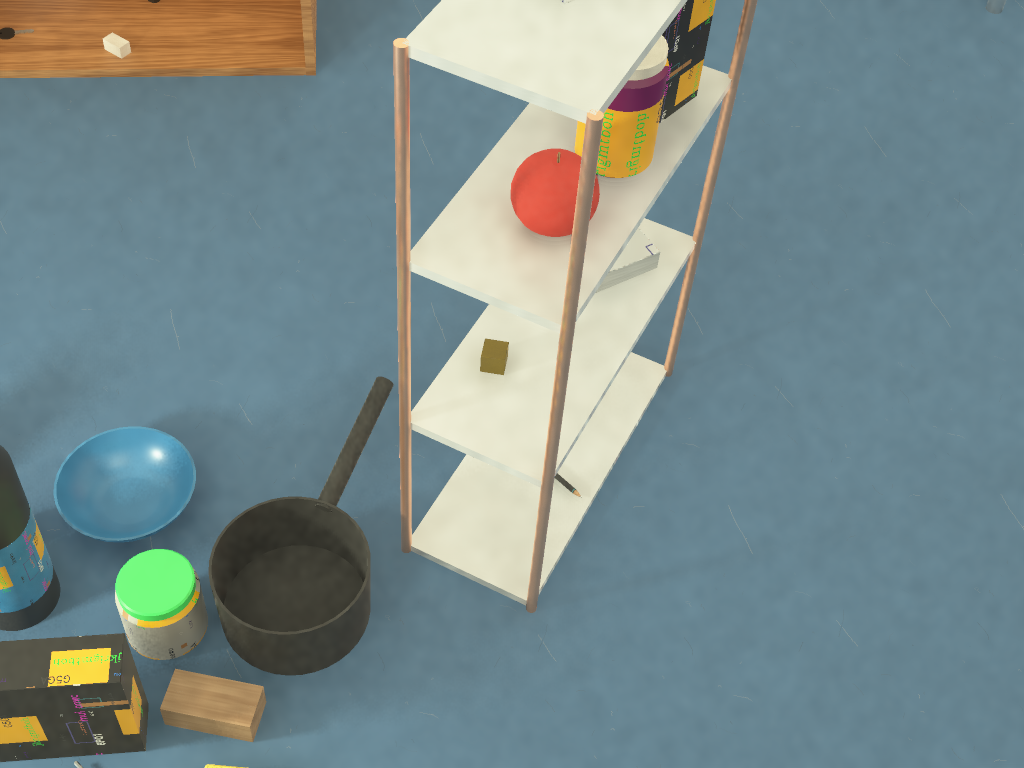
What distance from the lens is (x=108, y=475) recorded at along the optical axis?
1614mm

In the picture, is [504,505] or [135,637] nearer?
[135,637]

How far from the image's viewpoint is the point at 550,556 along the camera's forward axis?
61.86 inches

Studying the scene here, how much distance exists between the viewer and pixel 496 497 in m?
1.618

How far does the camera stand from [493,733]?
1.443 m

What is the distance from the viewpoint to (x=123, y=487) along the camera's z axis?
1607mm

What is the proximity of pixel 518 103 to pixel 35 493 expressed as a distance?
93.1 cm

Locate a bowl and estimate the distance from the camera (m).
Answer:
(125, 484), 1.610 m

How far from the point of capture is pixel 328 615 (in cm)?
151.6

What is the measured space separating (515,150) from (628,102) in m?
0.140

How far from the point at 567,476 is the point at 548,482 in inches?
12.09

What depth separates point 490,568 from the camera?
1.557 metres

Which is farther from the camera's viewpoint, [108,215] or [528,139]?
[108,215]

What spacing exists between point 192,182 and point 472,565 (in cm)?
74.5

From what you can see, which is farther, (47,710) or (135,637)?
(135,637)

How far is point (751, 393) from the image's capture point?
1754 mm

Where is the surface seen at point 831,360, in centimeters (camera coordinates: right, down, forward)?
(41.9, -3.1, 179.6)

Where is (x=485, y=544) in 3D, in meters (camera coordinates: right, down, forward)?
(-0.030, 0.185, 1.577)

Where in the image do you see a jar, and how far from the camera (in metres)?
(161, 604), 1.409 metres
